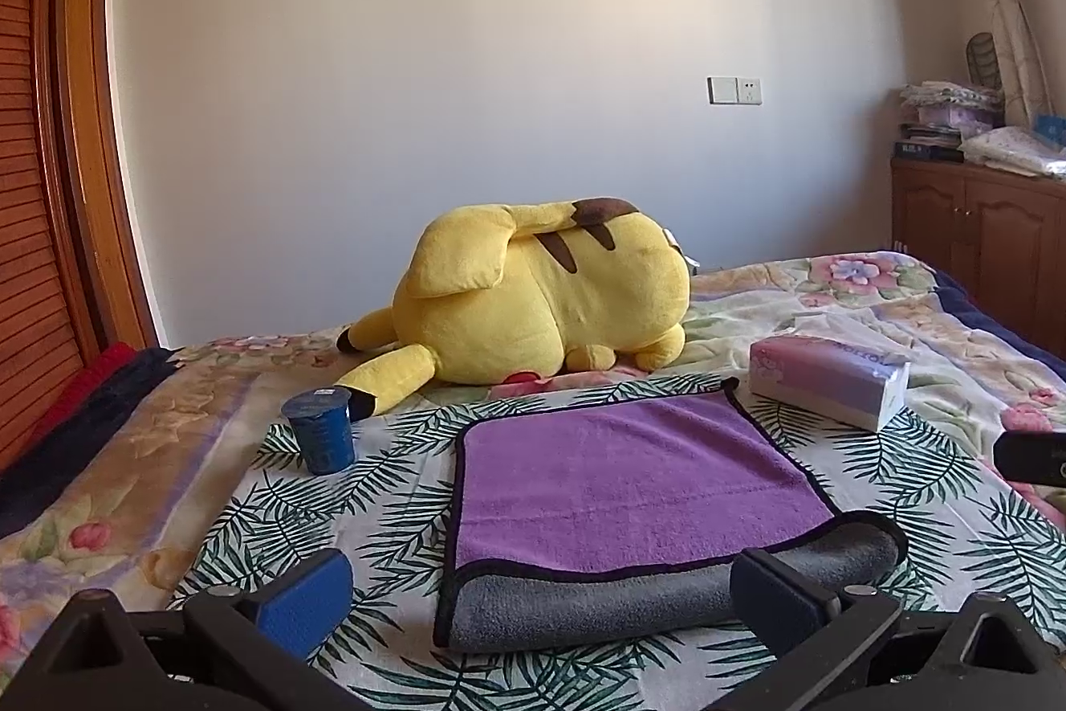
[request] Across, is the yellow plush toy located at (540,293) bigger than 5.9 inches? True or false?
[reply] True.
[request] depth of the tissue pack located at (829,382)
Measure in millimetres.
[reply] 527 millimetres.
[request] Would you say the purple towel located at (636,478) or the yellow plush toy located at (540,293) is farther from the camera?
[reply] The yellow plush toy.
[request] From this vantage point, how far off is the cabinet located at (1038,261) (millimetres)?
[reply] 1085 millimetres.
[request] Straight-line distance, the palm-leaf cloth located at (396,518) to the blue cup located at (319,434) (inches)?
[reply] 4.7 inches.
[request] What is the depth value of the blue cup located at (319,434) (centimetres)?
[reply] 51.4 centimetres.
